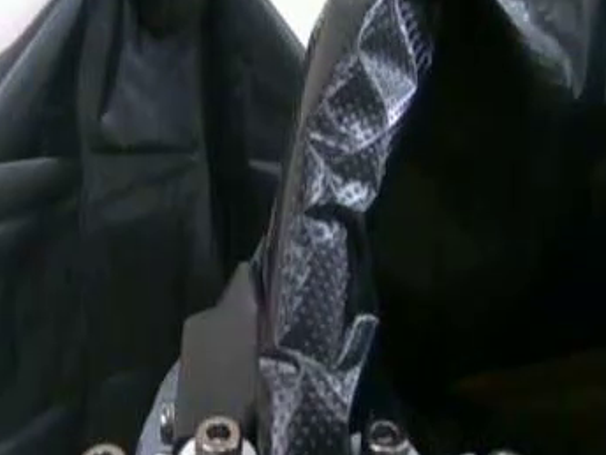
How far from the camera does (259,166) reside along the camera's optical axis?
0.401m

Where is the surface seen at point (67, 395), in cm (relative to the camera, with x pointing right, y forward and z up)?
(-15.4, 35.2, -8.2)

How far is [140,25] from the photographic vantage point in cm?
37.7

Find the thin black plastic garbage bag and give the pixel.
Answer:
[335,279]

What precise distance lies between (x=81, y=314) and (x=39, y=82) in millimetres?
113

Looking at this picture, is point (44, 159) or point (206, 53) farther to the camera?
point (206, 53)

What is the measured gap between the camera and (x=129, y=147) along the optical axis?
1.235 feet

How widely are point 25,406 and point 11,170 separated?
0.351 feet

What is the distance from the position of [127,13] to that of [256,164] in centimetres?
11.3

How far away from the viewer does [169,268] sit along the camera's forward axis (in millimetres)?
402

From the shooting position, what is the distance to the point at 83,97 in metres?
0.348

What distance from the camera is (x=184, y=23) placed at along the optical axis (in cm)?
39.0

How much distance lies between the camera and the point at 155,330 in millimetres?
399

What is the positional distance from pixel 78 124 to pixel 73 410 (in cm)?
14.0

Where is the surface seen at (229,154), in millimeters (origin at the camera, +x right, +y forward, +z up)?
(-52, 407, 38)

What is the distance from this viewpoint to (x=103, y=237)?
0.367 m
